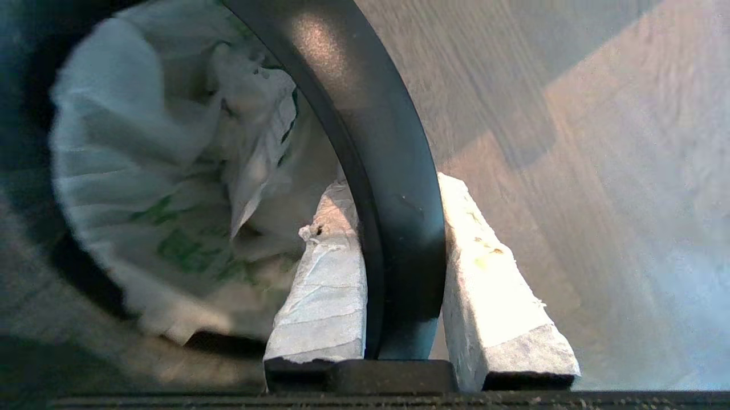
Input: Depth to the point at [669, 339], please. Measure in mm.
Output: Roughly 708 millimetres from the viewpoint.
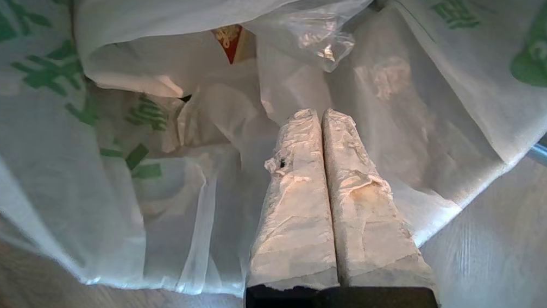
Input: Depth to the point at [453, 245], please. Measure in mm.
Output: Roughly 655 millimetres from the viewpoint.
